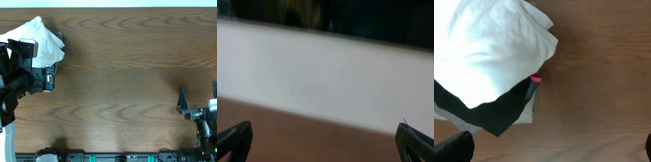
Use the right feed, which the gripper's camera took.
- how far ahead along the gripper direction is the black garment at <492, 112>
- 0.181m
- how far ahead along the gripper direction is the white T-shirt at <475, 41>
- 0.205m
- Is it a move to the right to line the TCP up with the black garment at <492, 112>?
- No
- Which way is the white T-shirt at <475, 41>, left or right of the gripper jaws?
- Left
